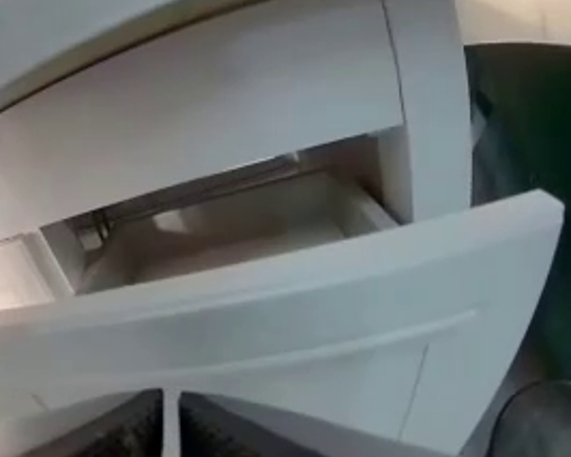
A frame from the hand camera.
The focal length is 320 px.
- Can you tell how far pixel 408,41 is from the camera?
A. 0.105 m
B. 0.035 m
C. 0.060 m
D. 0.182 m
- D
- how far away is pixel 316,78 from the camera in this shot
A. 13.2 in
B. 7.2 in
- B
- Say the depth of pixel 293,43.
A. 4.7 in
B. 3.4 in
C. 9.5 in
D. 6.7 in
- D
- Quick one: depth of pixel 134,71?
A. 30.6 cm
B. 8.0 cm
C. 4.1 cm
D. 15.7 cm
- D
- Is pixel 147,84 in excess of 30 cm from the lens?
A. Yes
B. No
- B
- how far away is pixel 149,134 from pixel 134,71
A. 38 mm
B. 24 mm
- A
